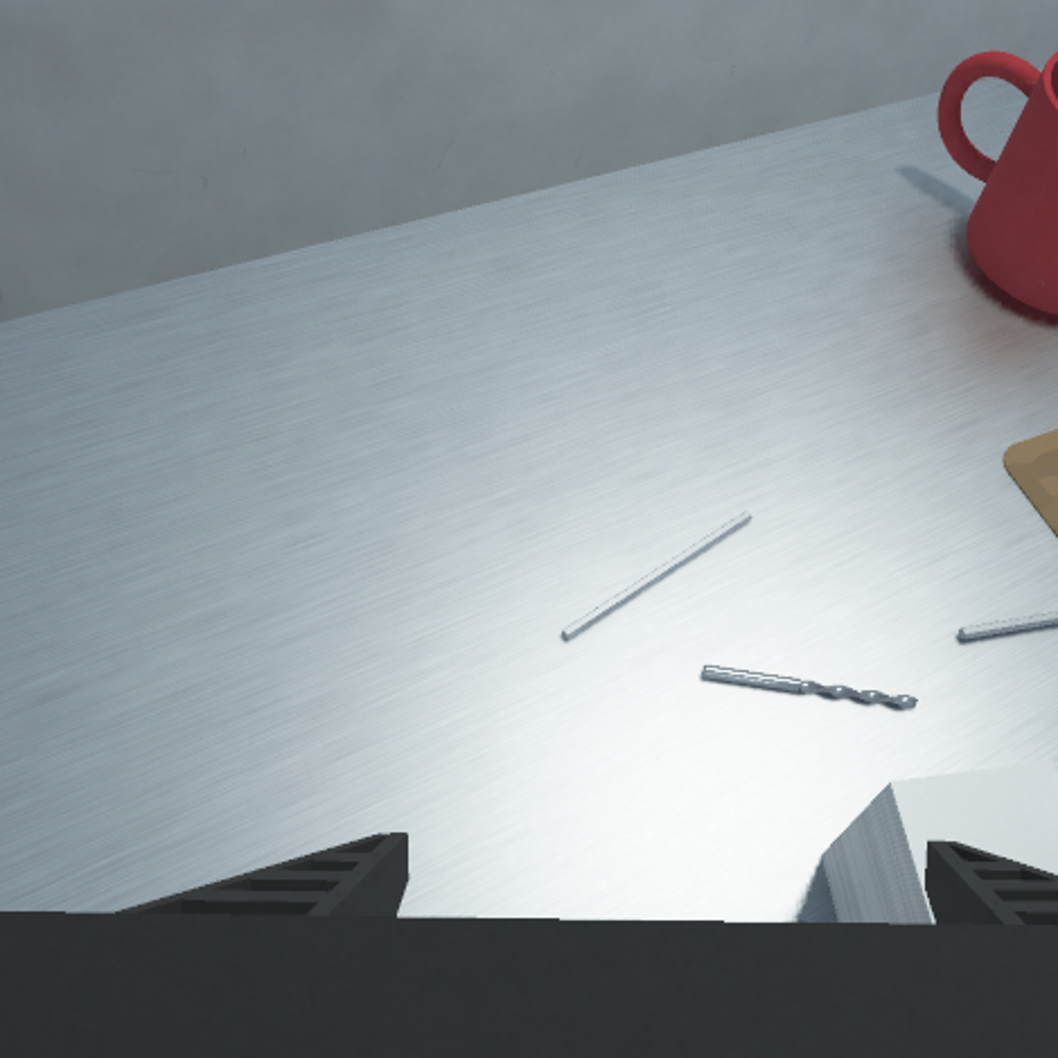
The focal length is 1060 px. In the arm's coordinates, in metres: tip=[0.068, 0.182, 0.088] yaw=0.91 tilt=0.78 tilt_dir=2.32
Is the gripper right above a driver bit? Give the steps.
Driver bit: at (655, 576)
Spot straight below the gripper: (569, 1037)
Offset right in the image ≈ 0.018 m
Offset up in the image ≈ 0.135 m
Image right, in the arm's axes = (cos(yaw), sin(yaw)) = (cos(0.91), sin(0.91)) = (0.614, 0.790)
Image up, in the arm's axes = (-sin(yaw), cos(yaw)) = (-0.790, 0.614)
Move = offset right × image right + offset up × image up = 0.018 × (0.614, 0.790) + 0.135 × (-0.790, 0.614) = (-0.096, 0.097) m
New position = tip + move = (0.068, 0.182) + (-0.096, 0.097) = (-0.028, 0.279) m
Length of the move = √((-0.096)² + 0.097²) = 0.136 m
Lined up (within 0.02 m)? 0.136 ≥ 0.02, so no
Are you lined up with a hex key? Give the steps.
Hex key: at (1052, 616)
Spot straight below the gripper: (569, 1037)
Offset right in the image ≈ 0.154 m
Offset up in the image ≈ 0.133 m
Image right, in the arm's axes = (cos(yaw), sin(yaw)) = (cos(0.91), sin(0.91)) = (0.614, 0.790)
Image up, in the arm's axes = (-sin(yaw), cos(yaw)) = (-0.790, 0.614)
Move = offset right × image right + offset up × image up = 0.154 × (0.614, 0.790) + 0.133 × (-0.790, 0.614) = (-0.011, 0.203) m
New position = tip + move = (0.068, 0.182) + (-0.011, 0.203) = (0.057, 0.385) m
Length of the move = √((-0.011)² + 0.203²) = 0.203 m
Lined up (within 0.02 m)? 0.203 ≥ 0.02, so no
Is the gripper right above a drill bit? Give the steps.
Drill bit: at (801, 684)
Spot straight below the gripper: (569, 1037)
Offset right in the image ≈ 0.065 m
Offset up in the image ≈ 0.102 m
Image right, in the arm's axes = (cos(yaw), sin(yaw)) = (cos(0.91), sin(0.91)) = (0.614, 0.790)
Image up, in the arm's axes = (-sin(yaw), cos(yaw)) = (-0.790, 0.614)
Move = offset right × image right + offset up × image up = 0.065 × (0.614, 0.790) + 0.102 × (-0.790, 0.614) = (-0.041, 0.114) m
New position = tip + move = (0.068, 0.182) + (-0.041, 0.114) = (0.027, 0.296) m
Length of the move = √((-0.041)² + 0.114²) = 0.121 m
Lined up (within 0.02 m)? 0.121 ≥ 0.02, so no
